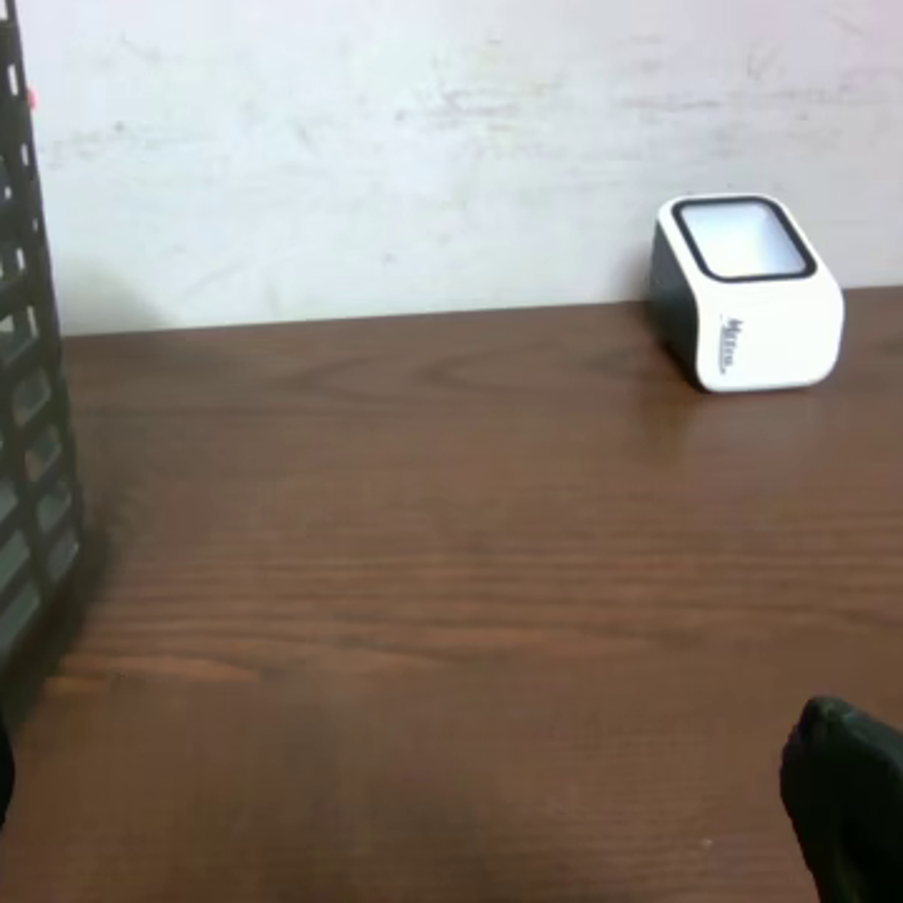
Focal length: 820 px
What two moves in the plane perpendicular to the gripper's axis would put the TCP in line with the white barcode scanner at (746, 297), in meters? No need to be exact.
right 0.20 meters, down 0.05 meters
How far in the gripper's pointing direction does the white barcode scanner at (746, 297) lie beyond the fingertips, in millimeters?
375 millimeters
